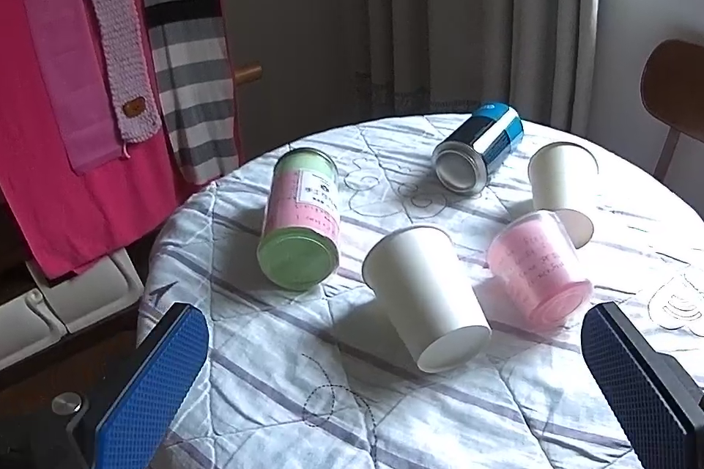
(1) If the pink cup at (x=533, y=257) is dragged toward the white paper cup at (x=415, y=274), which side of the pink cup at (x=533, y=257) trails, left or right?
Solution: right
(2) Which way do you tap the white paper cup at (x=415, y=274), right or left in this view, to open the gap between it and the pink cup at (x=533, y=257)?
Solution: left
